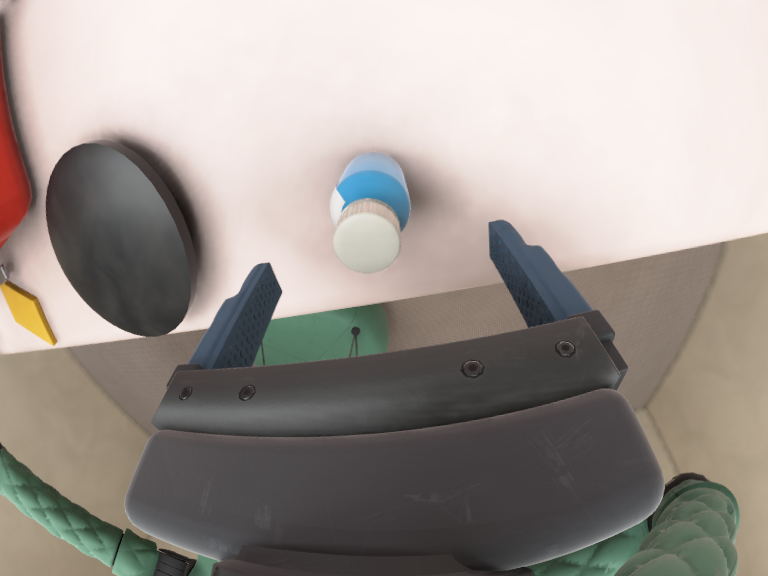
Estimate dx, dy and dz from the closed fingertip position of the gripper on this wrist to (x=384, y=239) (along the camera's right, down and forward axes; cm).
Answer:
(0.3, -0.1, -4.8)

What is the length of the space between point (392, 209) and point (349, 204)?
16mm

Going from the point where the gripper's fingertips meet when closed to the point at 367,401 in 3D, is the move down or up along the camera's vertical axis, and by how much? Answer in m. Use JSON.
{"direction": "down", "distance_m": 0.037}

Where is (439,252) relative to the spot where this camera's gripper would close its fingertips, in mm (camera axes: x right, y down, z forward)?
(40, -9, 51)

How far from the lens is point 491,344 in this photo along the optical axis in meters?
0.063

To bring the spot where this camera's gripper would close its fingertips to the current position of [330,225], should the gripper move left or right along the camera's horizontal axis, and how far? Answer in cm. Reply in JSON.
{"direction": "left", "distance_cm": 3.1}

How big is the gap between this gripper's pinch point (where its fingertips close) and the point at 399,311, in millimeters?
1040

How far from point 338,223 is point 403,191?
0.126 ft

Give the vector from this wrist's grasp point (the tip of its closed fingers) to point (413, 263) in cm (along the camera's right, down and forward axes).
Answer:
(2.3, -0.2, 5.6)

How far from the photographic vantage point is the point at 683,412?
52.12 inches

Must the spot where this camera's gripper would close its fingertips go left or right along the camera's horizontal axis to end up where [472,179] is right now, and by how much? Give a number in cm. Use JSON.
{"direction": "right", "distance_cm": 5.6}

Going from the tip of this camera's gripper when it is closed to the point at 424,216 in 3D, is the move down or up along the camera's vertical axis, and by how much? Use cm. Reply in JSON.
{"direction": "up", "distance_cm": 3.0}

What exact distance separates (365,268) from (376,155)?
0.077 metres

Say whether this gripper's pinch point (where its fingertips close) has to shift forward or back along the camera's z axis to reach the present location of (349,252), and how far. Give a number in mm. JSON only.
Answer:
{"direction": "back", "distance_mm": 45}

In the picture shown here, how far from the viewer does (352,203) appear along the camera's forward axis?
0.111m

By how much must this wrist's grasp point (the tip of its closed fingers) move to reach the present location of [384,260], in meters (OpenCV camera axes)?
(0.003, 0.005, -0.043)

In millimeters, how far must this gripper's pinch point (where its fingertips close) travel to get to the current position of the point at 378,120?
78

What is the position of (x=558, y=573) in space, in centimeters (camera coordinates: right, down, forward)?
(22.6, 37.0, 23.0)

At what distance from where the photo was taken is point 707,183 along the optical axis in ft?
0.507

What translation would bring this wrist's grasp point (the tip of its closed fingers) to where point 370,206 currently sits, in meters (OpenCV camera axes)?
(-0.002, -0.013, -0.048)
